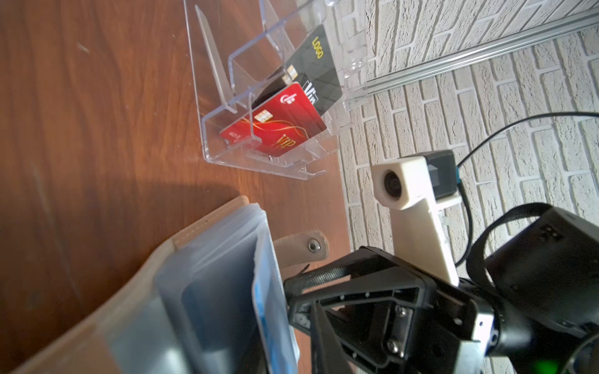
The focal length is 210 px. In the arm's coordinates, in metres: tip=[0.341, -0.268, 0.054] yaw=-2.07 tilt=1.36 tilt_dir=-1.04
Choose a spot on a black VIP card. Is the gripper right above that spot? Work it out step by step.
Black VIP card: pixel (310, 69)
Where the gripper would land: (223, 313)
Gap right in the image ≈ -0.028 m, after correcting for the viewing angle (in raw pixels, the point is right of the landing spot)
Gap up in the image ≈ 0.117 m
Image right, in the arm's axes = (cos(yaw), sin(yaw)) = (cos(-2.07), sin(-2.07)) = (-0.479, -0.878)
Image up, in the arm's axes = (-sin(yaw), cos(yaw)) = (0.878, -0.479)
Move = gap right × image right + gap up × image up = -0.028 × (-0.479, -0.878) + 0.117 × (0.878, -0.479) = (0.116, -0.031) m
New position = tip + move = (0.341, -0.268) + (0.116, -0.031) = (0.457, -0.299) m
Length of the move = √(0.116² + (-0.031)²) = 0.120 m
Lined up (within 0.02 m)? 0.120 ≥ 0.02, so no
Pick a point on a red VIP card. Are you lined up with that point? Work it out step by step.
Red VIP card: pixel (288, 121)
Where the gripper would land: (223, 313)
Gap right in the image ≈ -0.007 m, after correcting for the viewing angle (in raw pixels, the point is right of the landing spot)
Gap up in the image ≈ 0.108 m
Image right, in the arm's axes = (cos(yaw), sin(yaw)) = (cos(-2.07), sin(-2.07)) = (-0.479, -0.878)
Image up, in the arm's axes = (-sin(yaw), cos(yaw)) = (0.878, -0.479)
Move = gap right × image right + gap up × image up = -0.007 × (-0.479, -0.878) + 0.108 × (0.878, -0.479) = (0.098, -0.046) m
New position = tip + move = (0.341, -0.268) + (0.098, -0.046) = (0.439, -0.314) m
Length of the move = √(0.098² + (-0.046)²) = 0.108 m
Lined up (within 0.02 m)? 0.108 ≥ 0.02, so no
